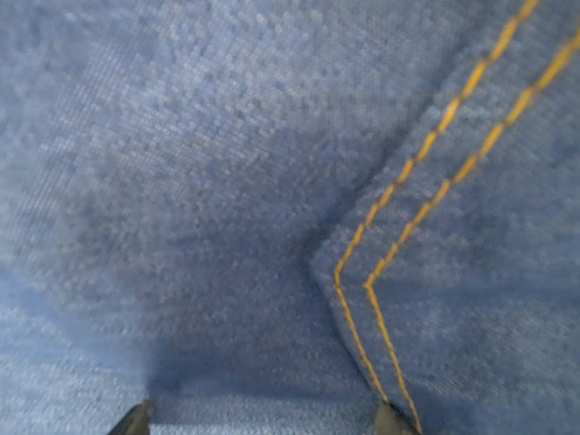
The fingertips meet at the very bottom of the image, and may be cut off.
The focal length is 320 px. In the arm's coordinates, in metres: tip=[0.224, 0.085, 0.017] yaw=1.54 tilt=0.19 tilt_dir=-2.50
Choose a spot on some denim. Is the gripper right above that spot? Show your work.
Denim: at (101, 153)
Spot straight below the gripper: (258, 414)
Gap right in the image ≈ -0.033 m
Gap up in the image ≈ 0.072 m
Image right, in the arm's axes = (cos(yaw), sin(yaw)) = (cos(1.54), sin(1.54)) = (0.031, 1.000)
Image up, in the arm's axes = (-sin(yaw), cos(yaw)) = (-1.000, 0.031)
Move = gap right × image right + gap up × image up = -0.033 × (0.031, 1.000) + 0.072 × (-1.000, 0.031) = (-0.073, -0.031) m
New position = tip + move = (0.224, 0.085) + (-0.073, -0.031) = (0.151, 0.054) m
Length of the move = √((-0.073)² + (-0.031)²) = 0.079 m
Lined up (within 0.02 m)? 0.079 ≥ 0.02, so no
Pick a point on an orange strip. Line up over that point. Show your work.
Orange strip: at (519, 20)
Spot straight below the gripper: (258, 414)
Gap right in the image ≈ 0.048 m
Gap up in the image ≈ 0.095 m
Image right, in the arm's axes = (cos(yaw), sin(yaw)) = (cos(1.54), sin(1.54)) = (0.031, 1.000)
Image up, in the arm's axes = (-sin(yaw), cos(yaw)) = (-1.000, 0.031)
Move = gap right × image right + gap up × image up = 0.048 × (0.031, 1.000) + 0.095 × (-1.000, 0.031) = (-0.094, 0.051) m
New position = tip + move = (0.224, 0.085) + (-0.094, 0.051) = (0.130, 0.136) m
Length of the move = √((-0.094)² + 0.051²) = 0.107 m
Lined up before the move (within 0.02 m)? 0.107 ≥ 0.02, so no
